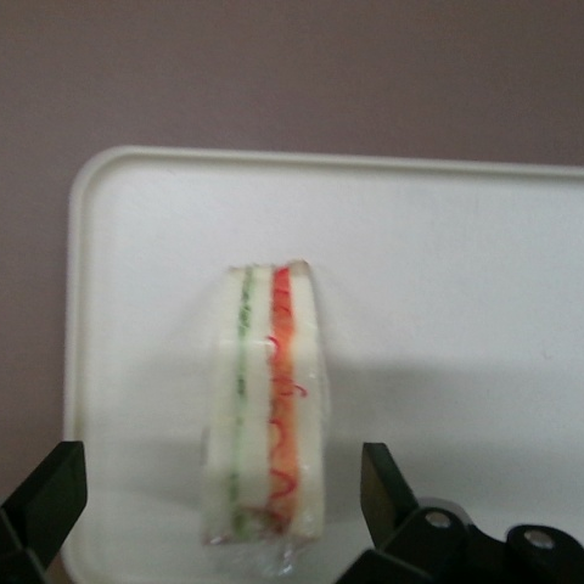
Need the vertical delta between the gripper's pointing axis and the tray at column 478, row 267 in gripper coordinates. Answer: Up: 2.0 in.
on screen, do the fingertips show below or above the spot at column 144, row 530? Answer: Above.
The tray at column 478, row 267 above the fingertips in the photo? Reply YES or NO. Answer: YES.
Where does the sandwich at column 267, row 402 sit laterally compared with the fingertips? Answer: Right: 0.6 in.
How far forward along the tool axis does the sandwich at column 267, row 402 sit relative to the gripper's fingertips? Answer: Approximately 1.3 in.
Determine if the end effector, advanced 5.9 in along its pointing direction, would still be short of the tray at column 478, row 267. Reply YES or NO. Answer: NO.
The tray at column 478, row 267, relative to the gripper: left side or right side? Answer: Right.
